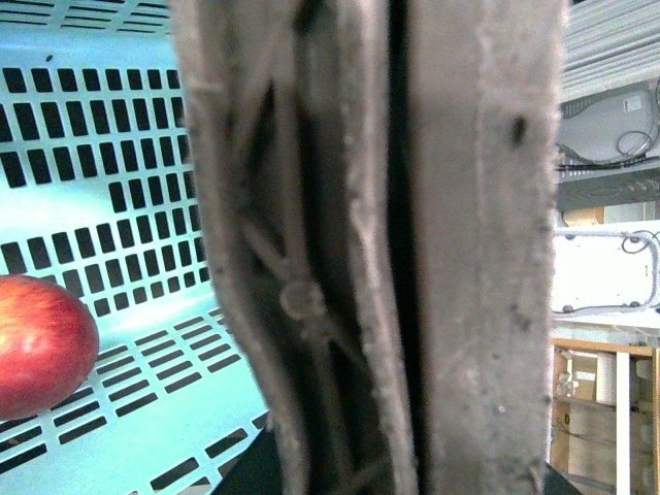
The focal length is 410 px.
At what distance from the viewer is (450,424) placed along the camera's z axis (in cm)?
5.4

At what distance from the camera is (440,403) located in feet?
0.172

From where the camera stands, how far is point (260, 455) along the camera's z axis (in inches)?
2.44

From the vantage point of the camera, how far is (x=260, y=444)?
0.064 m
